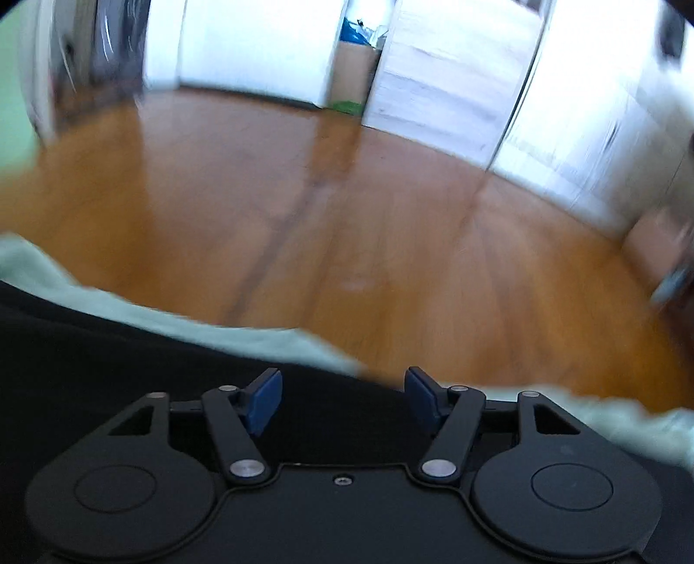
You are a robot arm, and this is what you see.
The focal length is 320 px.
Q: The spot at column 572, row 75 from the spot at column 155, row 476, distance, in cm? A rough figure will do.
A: about 125cm
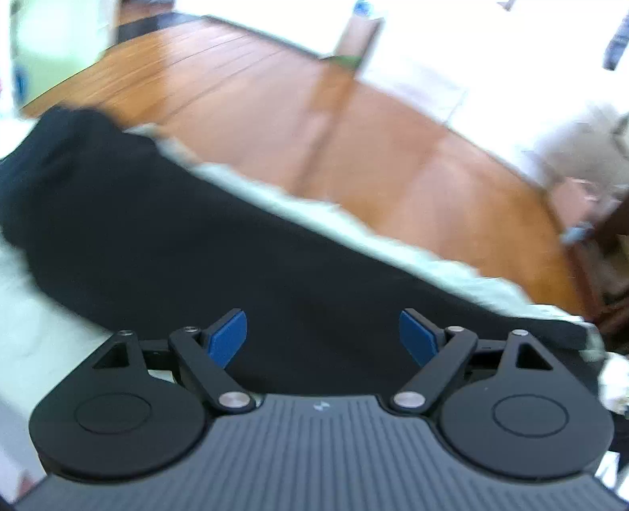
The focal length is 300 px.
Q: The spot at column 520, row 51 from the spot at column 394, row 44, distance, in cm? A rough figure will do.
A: about 55cm
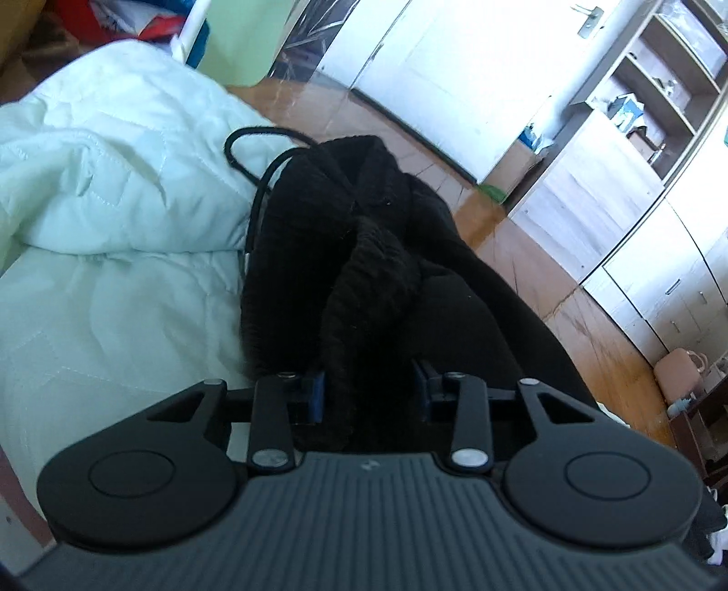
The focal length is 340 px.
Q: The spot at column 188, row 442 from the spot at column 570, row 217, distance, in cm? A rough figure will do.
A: about 145cm
